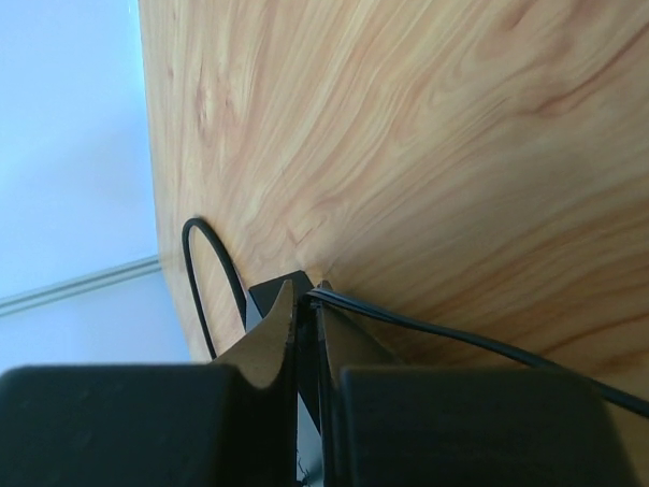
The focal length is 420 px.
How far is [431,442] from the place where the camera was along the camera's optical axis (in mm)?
31

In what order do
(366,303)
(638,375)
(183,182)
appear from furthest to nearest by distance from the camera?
(183,182) → (366,303) → (638,375)

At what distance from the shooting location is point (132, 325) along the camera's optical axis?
36.18 inches

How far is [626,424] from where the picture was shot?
69 millimetres

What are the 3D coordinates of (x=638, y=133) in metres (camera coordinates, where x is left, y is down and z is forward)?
(-0.042, -0.015, 0.056)

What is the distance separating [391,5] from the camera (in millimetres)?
89

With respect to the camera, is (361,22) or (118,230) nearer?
(361,22)

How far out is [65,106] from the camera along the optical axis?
1.379ft

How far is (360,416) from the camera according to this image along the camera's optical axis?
3.4 cm

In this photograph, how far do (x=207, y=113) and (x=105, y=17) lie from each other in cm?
19.9

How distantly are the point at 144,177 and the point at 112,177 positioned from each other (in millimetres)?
45

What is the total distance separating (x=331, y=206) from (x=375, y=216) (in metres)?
0.025

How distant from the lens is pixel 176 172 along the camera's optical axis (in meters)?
0.395

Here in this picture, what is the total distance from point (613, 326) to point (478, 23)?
5.5 centimetres

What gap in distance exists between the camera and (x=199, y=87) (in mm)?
241

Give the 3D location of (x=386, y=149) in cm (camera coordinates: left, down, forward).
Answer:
(-1.5, -2.3, 10.5)

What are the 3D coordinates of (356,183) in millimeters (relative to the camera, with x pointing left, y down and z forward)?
(-9, -17, 121)

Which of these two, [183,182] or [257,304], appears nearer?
[257,304]

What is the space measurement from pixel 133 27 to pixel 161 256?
55.9cm

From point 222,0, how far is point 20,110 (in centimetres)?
34.9

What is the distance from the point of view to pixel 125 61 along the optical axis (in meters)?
0.397

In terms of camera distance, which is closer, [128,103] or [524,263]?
[524,263]

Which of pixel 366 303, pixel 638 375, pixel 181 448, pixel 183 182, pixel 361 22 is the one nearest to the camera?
pixel 181 448
